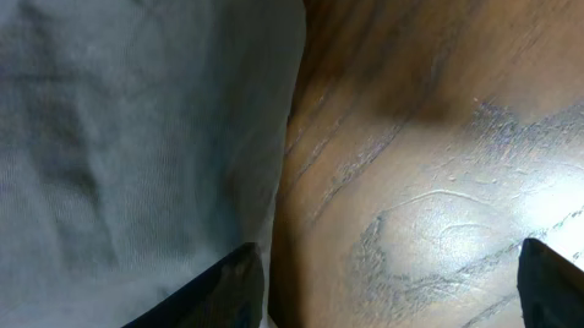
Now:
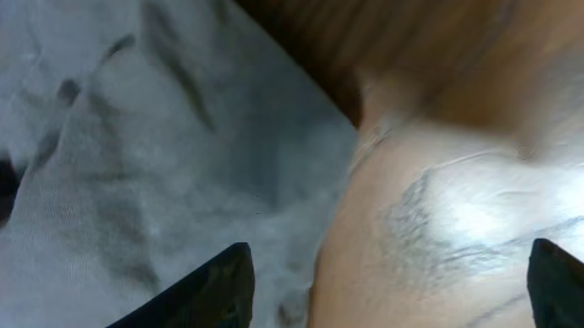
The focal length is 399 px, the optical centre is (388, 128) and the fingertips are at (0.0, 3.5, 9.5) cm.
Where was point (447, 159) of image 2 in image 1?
[398, 201]
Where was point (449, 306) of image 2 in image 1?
out of view
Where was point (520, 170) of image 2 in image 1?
[462, 206]
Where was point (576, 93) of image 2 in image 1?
[499, 137]
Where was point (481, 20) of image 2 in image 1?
[416, 80]
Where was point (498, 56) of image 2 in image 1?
[433, 110]
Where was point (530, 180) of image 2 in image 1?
[472, 214]
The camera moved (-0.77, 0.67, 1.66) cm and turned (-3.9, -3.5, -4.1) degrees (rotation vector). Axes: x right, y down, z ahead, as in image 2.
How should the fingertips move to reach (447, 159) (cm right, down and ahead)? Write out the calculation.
In image 1: (398, 201)
Lens distortion: small
Corrected for the turn = (398, 201) rotated by (3.9, 3.5, 4.1) degrees = (418, 175)
Shift in x = 418 − 447 = -29 px
Pixels from centre = 418 − 388 = 30 px
Depth = (focal length × move right − pixels from centre × move ahead) ÷ shift = (399 × (-0.77) − 30 × 1.66) ÷ (-29) = (-307.23 − 49.8) ÷ (-29) = -357.03 ÷ (-29) = 12.3 cm
Right of the camera = (x − centre x) × depth ÷ focal length = (447 − 388) × 12.3 ÷ 399 = 1.8 cm
Down from the camera = (y − centre y) × depth ÷ focal length = (159 − 128) × 12.3 ÷ 399 = 1.0 cm
From the fingertips = (right, down, depth) − fingertips = (1.8, 1.0, 12.3) − (0.0, 3.5, 9.5) = (1.8, -2.5, 2.8) cm
Between the fingers? no
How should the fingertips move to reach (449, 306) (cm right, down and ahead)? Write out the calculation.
In image 1: out of view, so can't triangulate
Depth ≈ 14.0 cm
Right of the camera = (x − centre x) × depth ÷ focal length = (449 − 388) × 14.0 ÷ 399 = 2.1 cm
Down from the camera = (y − centre y) × depth ÷ focal length = (306 − 128) × 14.0 ÷ 399 = 6.2 cm
From the fingertips = (right, down, depth) − fingertips = (2.1, 6.2, 14.0) − (0.0, 3.5, 9.5) = (2.1, 2.7, 4.5) cm
Between the fingers? no
